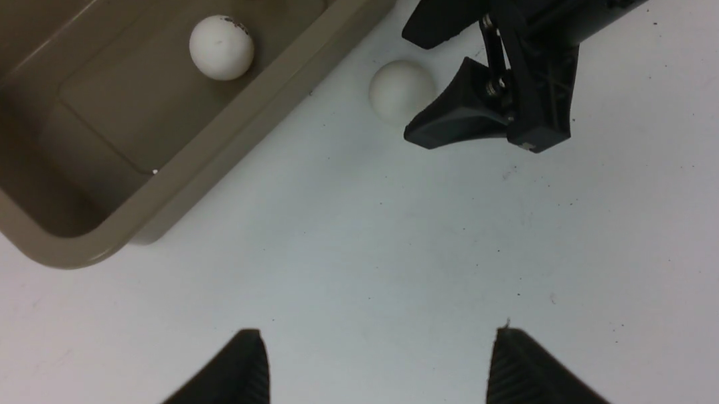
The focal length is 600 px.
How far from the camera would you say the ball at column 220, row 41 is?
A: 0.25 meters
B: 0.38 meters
B
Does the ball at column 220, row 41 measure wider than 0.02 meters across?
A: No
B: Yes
B
